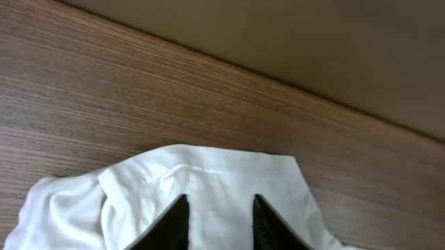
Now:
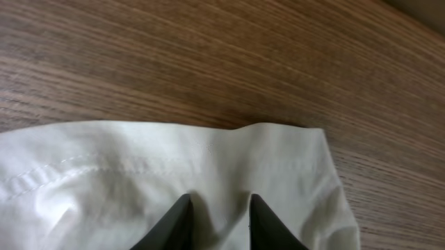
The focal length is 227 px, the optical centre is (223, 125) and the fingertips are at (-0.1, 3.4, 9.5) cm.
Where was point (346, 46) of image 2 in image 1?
[289, 122]
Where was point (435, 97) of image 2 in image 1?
[348, 146]
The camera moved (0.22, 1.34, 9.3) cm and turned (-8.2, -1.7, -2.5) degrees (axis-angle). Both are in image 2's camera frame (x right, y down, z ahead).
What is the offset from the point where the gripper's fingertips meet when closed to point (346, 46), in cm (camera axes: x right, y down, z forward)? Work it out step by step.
Same point in image 1: (289, 122)
Lens distortion: small
Corrected for the turn = (289, 122) rotated by (8.2, 1.7, 2.5) degrees = (298, 92)
Parallax in x = 298 - 346 = -48 px
Pixels from centre = 298 - 223 = 75 px
Depth = (focal length · move right - pixels from centre · move ahead) / parallax = (227 · 0.22 - 75 · 9.3) / (-48) = (49.94 - 697.5) / (-48) = -647.56 / (-48) = 13.5 cm
Right of the camera = (x - centre x) · depth / focal length = (346 - 223) · 13.5 / 227 = 7.3 cm
Down from the camera = (y - centre y) · depth / focal length = (46 - 125) · 13.5 / 227 = -4.7 cm
From the fingertips = (right, down, depth) - fingertips = (7.3, -4.7, 13.5) - (-0.1, 3.4, 9.5) = (7.4, -8.1, 4.0) cm
If I closed now, would that point be between the fingertips? no
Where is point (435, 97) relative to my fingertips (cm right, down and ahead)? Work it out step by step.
Same point in image 1: (348, 146)
Lens distortion: small
Corrected for the turn = (348, 146) rotated by (8.2, 1.7, 2.5) degrees = (356, 119)
Parallax in x = 356 - 435 = -79 px
Pixels from centre = 356 - 223 = 133 px
Depth = (focal length · move right - pixels from centre · move ahead) / parallax = (227 · 0.22 - 133 · 9.3) / (-79) = (49.94 - 1236.9) / (-79) = -1186.96 / (-79) = 15.0 cm
Right of the camera ≈ 14.3 cm
Down from the camera ≈ -1.9 cm
From the fingertips = (right, down, depth) - fingertips = (14.3, -1.9, 15.0) - (-0.1, 3.4, 9.5) = (14.4, -5.3, 5.5) cm
If I closed now, would that point be between the fingertips? no
